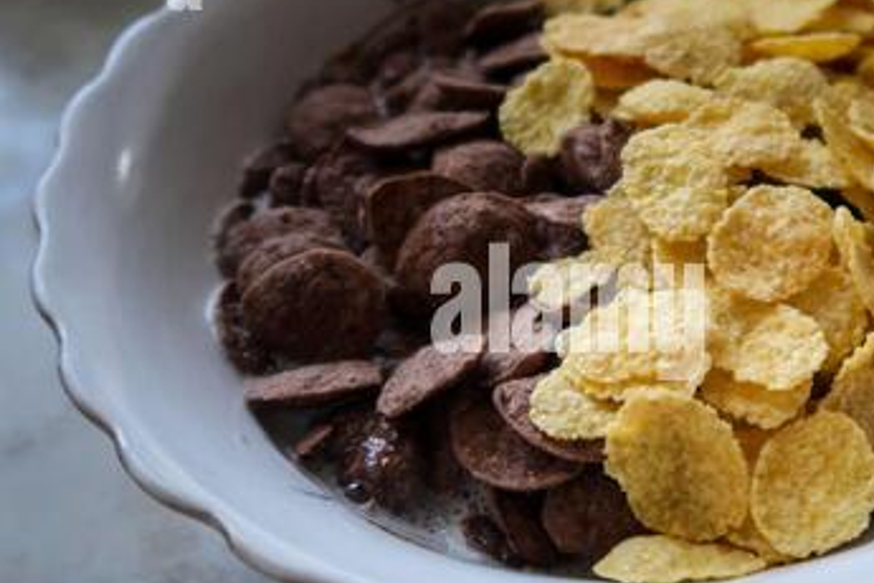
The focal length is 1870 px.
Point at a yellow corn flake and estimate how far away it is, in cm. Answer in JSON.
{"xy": [675, 561], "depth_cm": 28.3}
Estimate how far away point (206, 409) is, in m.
0.306
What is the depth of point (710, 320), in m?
0.296
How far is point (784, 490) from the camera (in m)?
0.289
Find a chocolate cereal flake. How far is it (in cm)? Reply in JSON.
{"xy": [315, 307], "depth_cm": 31.0}
